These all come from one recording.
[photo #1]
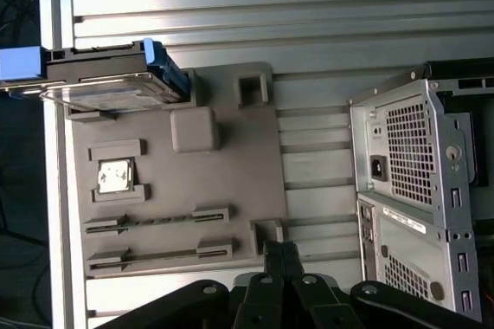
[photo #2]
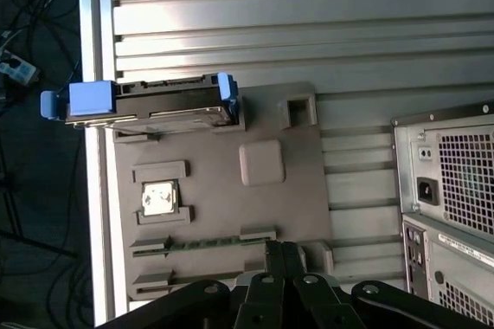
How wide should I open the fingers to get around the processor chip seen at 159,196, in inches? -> 1.5 inches.
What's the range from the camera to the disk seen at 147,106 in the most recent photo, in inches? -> 8.5 inches.
